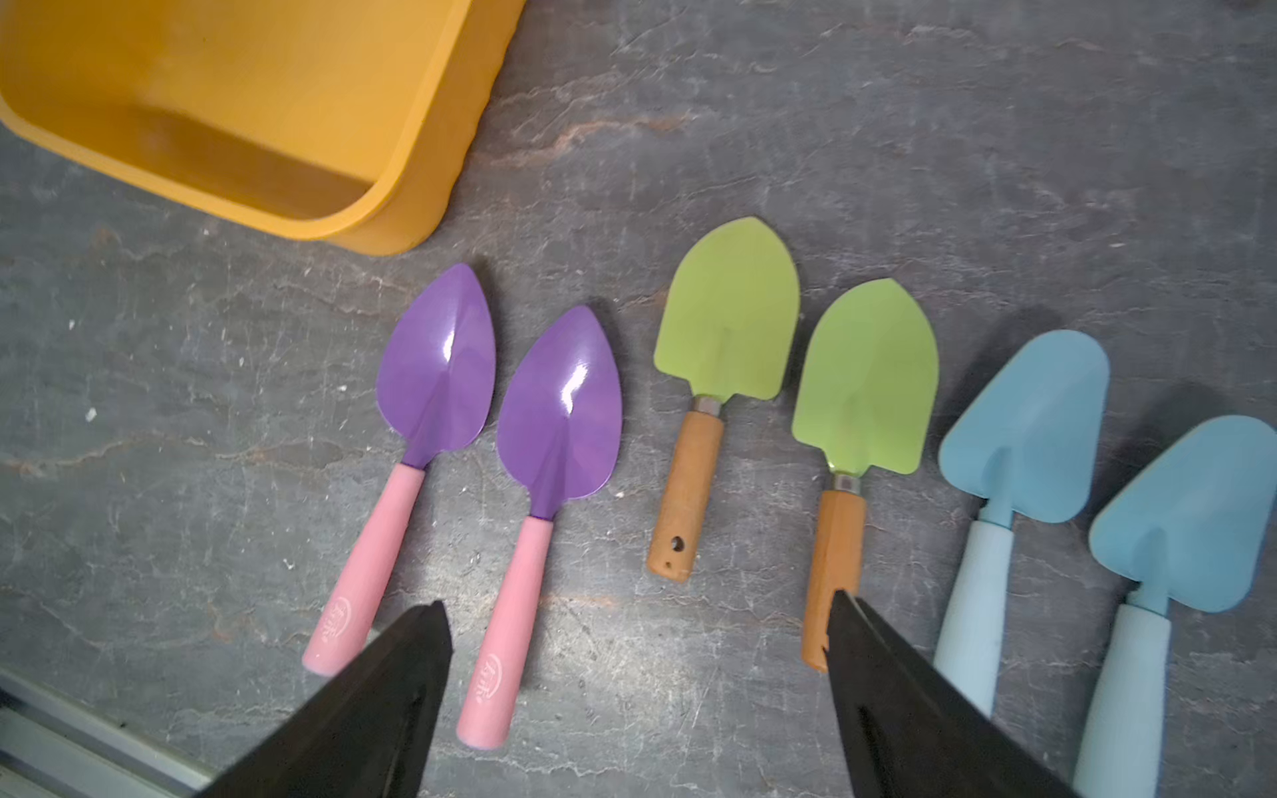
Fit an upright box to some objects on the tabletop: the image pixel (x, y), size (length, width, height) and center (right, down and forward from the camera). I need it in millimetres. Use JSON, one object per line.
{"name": "green trowel", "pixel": [729, 318], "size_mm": [184, 72, 37], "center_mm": [42, -8, 243]}
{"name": "purple trowel", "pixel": [560, 421], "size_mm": [209, 68, 39], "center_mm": [-54, 56, 244]}

